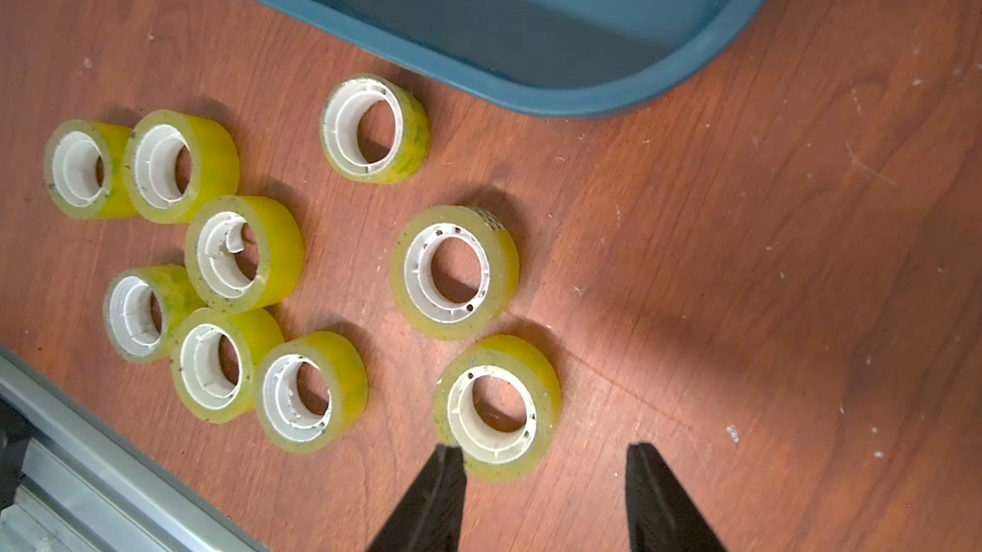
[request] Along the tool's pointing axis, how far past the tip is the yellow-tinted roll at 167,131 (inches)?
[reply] About 4.9 inches.
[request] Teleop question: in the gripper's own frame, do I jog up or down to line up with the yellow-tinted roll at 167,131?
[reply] Go up.
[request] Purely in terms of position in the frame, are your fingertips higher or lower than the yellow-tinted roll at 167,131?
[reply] In the frame, the fingertips appear lower than the yellow-tinted roll at 167,131.
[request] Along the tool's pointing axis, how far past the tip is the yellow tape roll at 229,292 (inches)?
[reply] About 3.5 inches.
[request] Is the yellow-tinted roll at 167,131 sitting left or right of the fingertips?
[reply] Left!
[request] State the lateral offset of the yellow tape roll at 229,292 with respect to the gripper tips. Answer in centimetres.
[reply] 14.4 centimetres left, more or less.
